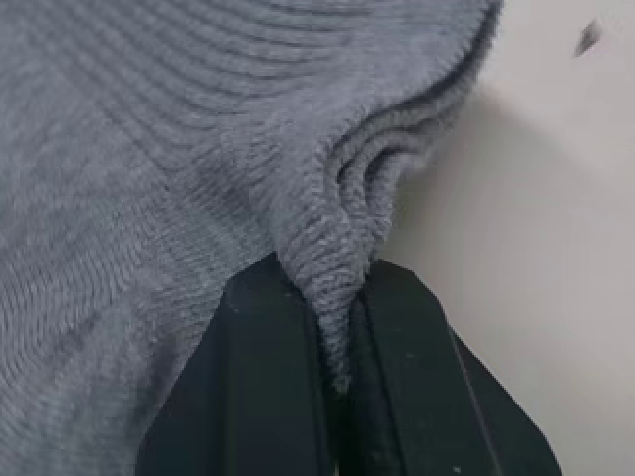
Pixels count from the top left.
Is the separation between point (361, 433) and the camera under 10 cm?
yes
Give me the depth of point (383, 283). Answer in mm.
Its depth is about 78 mm.
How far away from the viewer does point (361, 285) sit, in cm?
I'd say 7.8 cm.
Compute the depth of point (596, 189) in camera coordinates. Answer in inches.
Point (596, 189) sits about 4.9 in away.
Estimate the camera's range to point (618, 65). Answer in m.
0.137 m or so.
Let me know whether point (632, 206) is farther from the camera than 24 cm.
no
